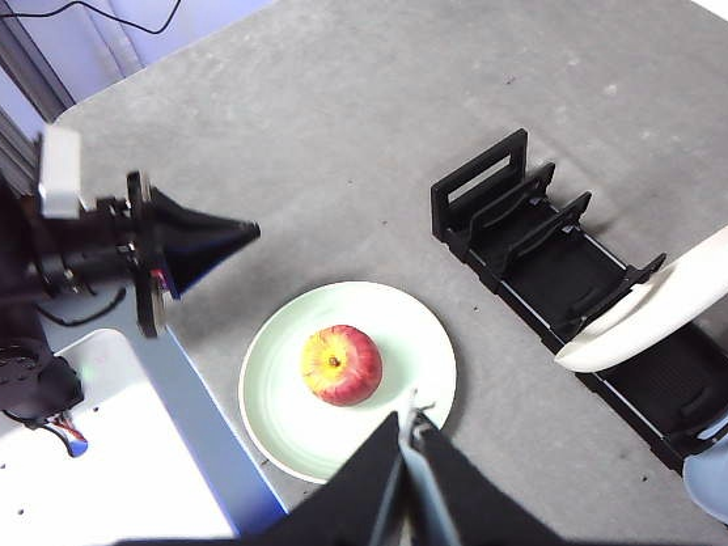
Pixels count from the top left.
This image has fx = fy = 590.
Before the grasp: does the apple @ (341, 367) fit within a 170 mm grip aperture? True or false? True.
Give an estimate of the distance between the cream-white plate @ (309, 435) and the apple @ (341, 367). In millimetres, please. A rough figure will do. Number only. 80
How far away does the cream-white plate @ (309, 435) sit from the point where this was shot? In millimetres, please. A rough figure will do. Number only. 534
